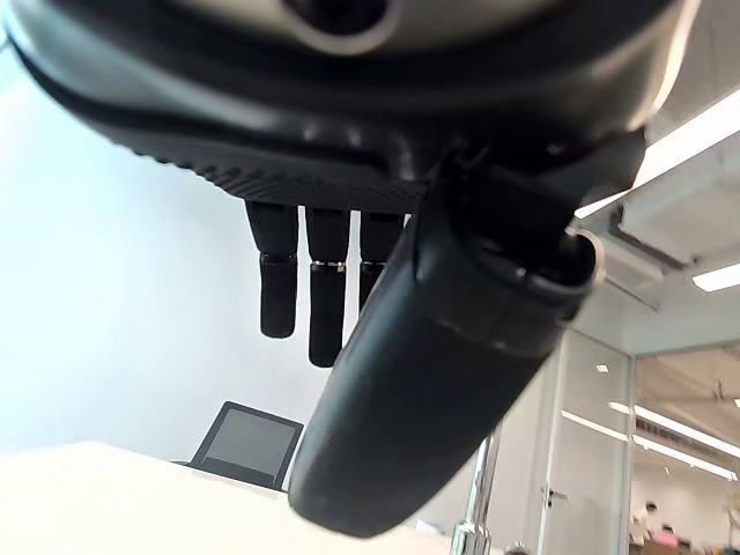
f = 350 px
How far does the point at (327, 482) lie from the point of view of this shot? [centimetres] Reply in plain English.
8.1 centimetres from the camera.
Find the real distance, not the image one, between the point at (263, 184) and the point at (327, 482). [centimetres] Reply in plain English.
Somewhere around 6.9 centimetres.
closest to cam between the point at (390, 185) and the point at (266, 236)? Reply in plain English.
It's the point at (390, 185).
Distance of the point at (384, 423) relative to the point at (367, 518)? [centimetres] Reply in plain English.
About 3.3 centimetres apart.
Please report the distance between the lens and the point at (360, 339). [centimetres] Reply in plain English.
Roughly 6.9 centimetres.
